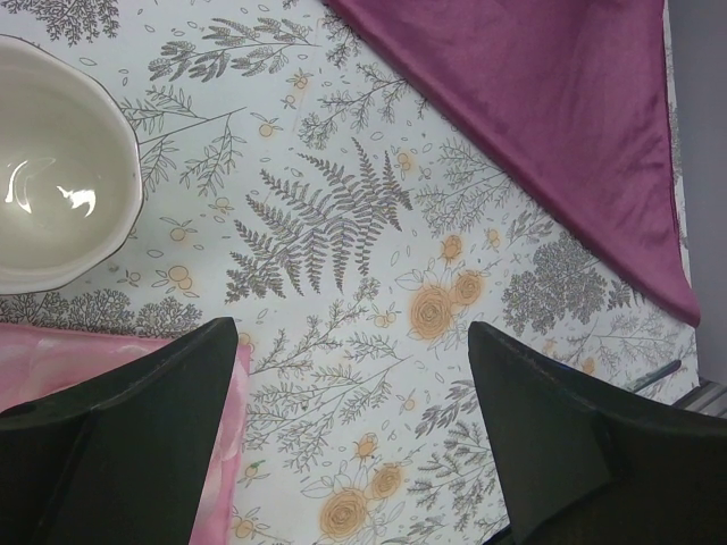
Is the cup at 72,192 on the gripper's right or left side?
Left.
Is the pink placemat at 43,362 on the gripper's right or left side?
Left.
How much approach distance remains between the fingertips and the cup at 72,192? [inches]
4.1 inches.
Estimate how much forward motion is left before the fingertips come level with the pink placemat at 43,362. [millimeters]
32 millimeters.
